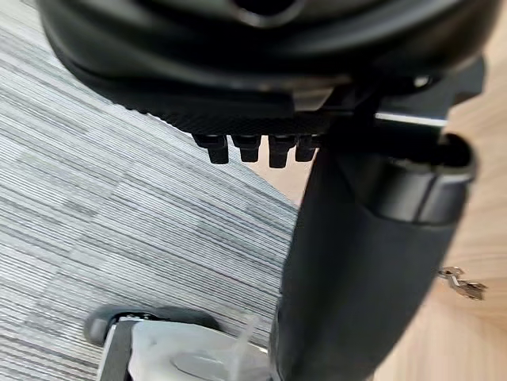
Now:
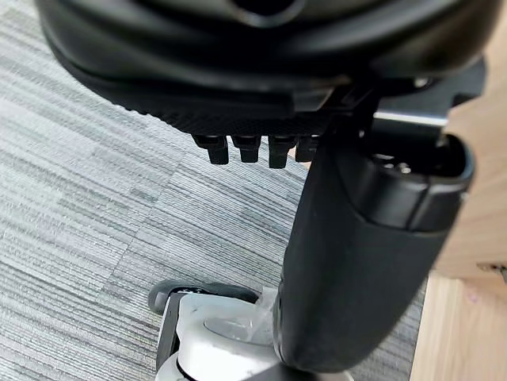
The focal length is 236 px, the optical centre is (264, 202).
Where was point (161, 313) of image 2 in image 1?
[100, 346]
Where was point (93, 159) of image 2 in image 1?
[18, 166]
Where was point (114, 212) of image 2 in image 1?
[42, 228]
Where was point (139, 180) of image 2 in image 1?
[76, 191]
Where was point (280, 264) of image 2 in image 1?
[241, 280]
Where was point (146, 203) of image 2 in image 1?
[83, 218]
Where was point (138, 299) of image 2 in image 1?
[71, 332]
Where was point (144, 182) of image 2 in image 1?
[82, 194]
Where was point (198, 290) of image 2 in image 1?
[146, 316]
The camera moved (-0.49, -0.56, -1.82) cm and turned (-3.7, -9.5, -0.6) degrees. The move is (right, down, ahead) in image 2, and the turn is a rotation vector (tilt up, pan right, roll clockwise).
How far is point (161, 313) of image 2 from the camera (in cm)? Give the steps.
In image 1: (100, 346)
Lens distortion: small
Without the rotation = (100, 346) rotated by (3.7, 9.5, 0.6) degrees = (156, 313)
Disparity in x = 156 - 161 = -5 px, too small to triangulate
Depth by eye ~ 44.0 cm
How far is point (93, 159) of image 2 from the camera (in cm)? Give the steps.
In image 1: (18, 166)
Lens distortion: small
Without the rotation = (18, 166) rotated by (3.7, 9.5, 0.6) degrees = (86, 154)
Disparity in x = 86 - 93 = -7 px, too small to triangulate
Depth by eye ~ 47.9 cm
